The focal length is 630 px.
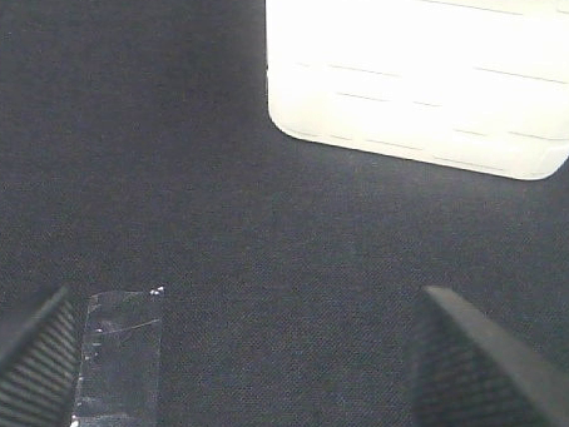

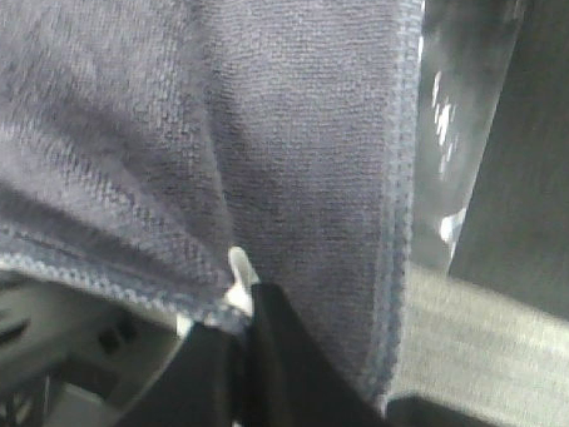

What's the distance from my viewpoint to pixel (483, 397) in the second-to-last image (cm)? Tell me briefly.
Pixel (483, 397) in the second-to-last image sits about 9.5 cm away.

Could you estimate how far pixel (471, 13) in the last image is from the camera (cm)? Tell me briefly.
23.9 cm or so.

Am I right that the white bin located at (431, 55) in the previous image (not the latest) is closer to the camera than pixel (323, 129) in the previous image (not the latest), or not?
yes

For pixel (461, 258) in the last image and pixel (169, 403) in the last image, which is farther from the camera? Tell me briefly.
It would be pixel (461, 258) in the last image.

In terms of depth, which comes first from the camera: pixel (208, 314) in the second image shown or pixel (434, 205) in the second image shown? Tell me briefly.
pixel (208, 314) in the second image shown

